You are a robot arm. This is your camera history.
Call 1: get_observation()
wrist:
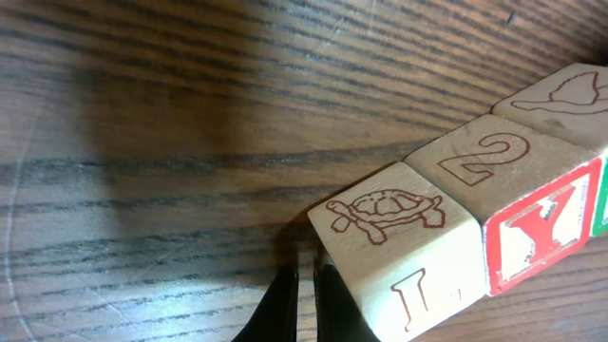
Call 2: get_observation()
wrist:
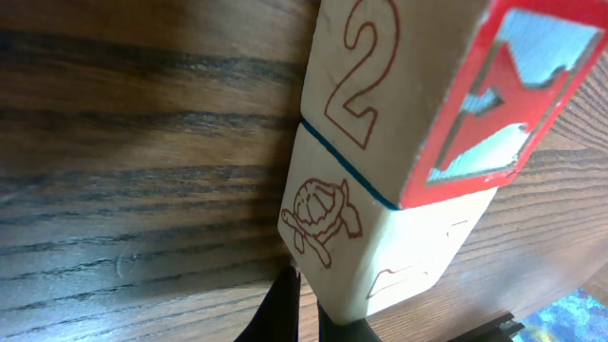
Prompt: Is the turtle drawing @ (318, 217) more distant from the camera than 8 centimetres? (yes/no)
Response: no

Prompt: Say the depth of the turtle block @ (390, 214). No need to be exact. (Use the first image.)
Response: about 8 centimetres

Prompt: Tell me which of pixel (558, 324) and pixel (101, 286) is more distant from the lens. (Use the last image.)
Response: pixel (558, 324)

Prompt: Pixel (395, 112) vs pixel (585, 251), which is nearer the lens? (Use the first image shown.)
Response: pixel (395, 112)

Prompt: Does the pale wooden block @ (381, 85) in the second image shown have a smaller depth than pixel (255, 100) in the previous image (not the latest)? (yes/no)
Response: yes

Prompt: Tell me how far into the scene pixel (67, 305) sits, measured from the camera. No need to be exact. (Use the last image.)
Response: about 6 centimetres

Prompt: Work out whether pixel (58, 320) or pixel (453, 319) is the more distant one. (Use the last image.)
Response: pixel (453, 319)

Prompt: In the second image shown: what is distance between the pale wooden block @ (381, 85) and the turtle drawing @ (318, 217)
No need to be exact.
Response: about 3 centimetres

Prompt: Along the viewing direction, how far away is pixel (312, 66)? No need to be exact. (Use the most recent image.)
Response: about 6 centimetres

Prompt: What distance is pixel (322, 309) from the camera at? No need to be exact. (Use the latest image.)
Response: about 7 centimetres

